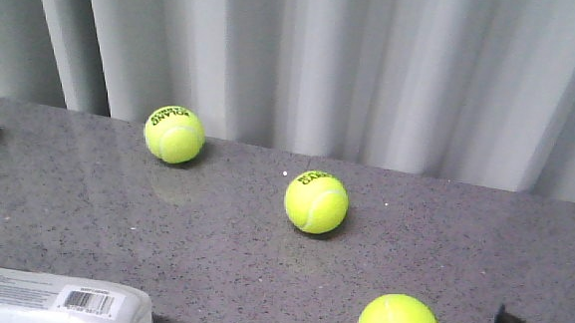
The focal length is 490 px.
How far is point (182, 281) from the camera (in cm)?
46.9
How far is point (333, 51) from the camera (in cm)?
58.4
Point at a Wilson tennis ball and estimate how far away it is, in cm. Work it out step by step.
Location: (315, 200)
Endpoints: (288, 216), (344, 187)
Size in pixels = √((344 − 288)² + (216 − 187)²) = 63 px
Real size ≈ 6.7 cm
Depth = focal length × real size ÷ size in pixels = 490 × 6.7 ÷ 63 = 52.1 cm
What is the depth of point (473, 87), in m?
0.617
